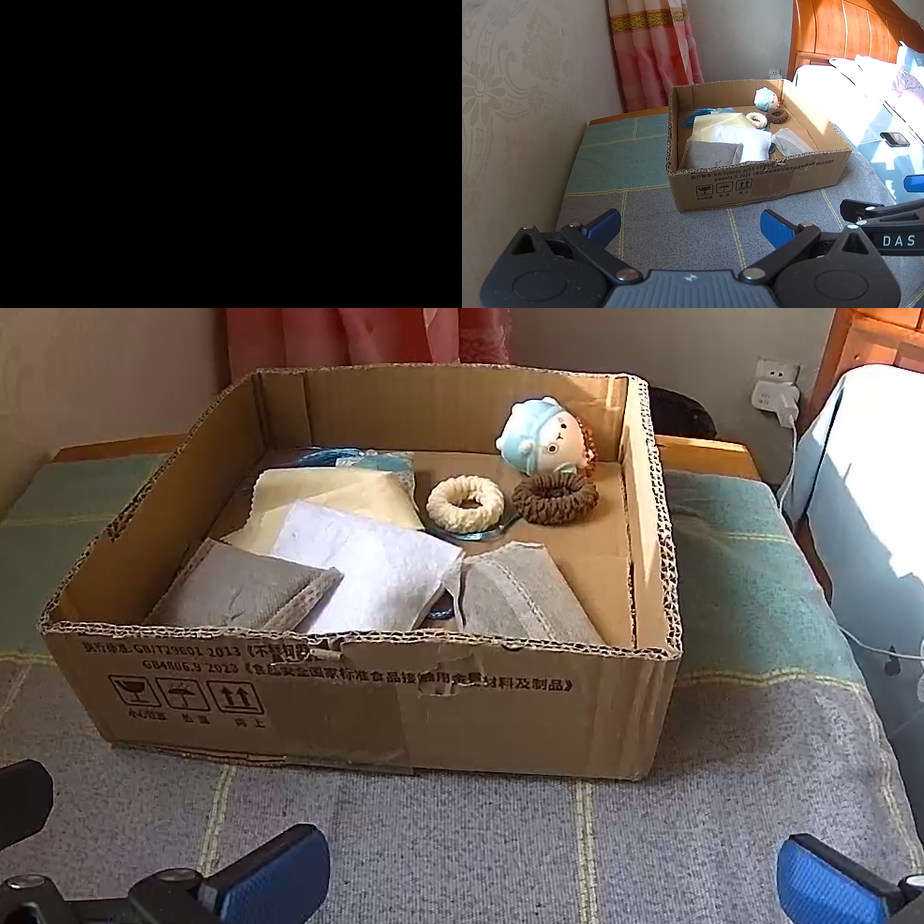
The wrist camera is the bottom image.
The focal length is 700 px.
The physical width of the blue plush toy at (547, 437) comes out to 5.2 centimeters.
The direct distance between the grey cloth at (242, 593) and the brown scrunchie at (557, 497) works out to 17.5 centimeters.
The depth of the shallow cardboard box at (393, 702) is 24.7 centimeters.
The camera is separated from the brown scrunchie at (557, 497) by 37.7 centimeters.
